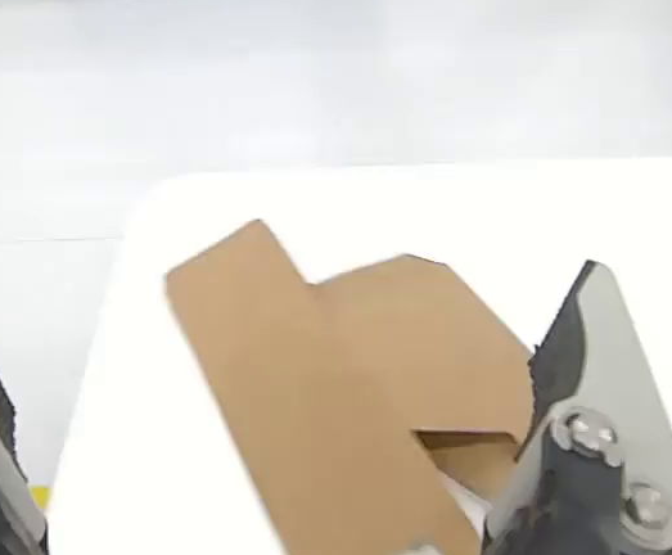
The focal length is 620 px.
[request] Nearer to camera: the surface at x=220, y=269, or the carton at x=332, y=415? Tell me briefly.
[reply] Pretty sure it's the carton at x=332, y=415.
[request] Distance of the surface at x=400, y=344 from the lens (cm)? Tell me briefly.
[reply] About 37.4 centimeters.
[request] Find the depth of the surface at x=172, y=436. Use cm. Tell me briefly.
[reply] It's 32.9 centimeters away.
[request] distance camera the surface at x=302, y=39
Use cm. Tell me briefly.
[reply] It's 199.9 centimeters away.
